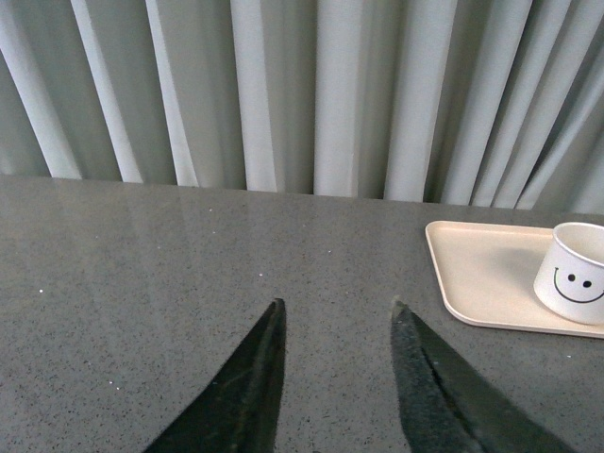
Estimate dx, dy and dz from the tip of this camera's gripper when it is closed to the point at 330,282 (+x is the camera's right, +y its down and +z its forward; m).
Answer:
(0.029, 0.044, 0.386)

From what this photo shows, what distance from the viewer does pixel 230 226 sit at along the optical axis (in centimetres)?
61.1

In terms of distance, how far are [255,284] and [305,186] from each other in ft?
1.011

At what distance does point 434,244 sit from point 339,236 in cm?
14.4

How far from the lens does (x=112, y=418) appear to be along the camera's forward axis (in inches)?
12.73

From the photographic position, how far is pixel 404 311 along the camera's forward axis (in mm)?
91

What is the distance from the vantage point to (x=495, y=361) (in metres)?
0.380

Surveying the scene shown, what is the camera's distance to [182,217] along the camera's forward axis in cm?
63.9

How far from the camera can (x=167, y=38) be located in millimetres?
554

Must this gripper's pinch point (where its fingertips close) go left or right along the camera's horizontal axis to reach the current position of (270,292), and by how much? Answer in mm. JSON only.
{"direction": "left", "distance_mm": 48}

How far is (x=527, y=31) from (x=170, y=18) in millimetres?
509

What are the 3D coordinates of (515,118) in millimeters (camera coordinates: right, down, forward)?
(332, -176, 578)

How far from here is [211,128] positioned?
67.9 cm

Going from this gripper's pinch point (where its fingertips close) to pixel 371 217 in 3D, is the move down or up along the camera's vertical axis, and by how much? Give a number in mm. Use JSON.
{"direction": "up", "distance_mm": 47}

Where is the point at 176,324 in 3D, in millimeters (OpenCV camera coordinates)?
(-141, 103, 422)

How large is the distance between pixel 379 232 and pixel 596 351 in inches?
12.01

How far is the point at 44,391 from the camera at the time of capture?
34.6cm

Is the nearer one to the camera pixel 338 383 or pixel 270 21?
pixel 338 383

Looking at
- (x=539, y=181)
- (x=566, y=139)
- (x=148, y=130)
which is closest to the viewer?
(x=566, y=139)

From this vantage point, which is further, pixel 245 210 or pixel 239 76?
pixel 245 210

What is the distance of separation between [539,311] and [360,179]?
36.5cm

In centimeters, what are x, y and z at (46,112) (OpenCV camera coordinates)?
(-46.1, -21.6, 67.5)

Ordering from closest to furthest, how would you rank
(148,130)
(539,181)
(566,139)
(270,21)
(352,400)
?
(352,400), (270,21), (566,139), (539,181), (148,130)

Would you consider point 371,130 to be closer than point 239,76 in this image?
No

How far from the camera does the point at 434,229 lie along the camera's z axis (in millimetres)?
604

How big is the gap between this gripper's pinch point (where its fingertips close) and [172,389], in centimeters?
30.5

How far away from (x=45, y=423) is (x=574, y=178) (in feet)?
2.658
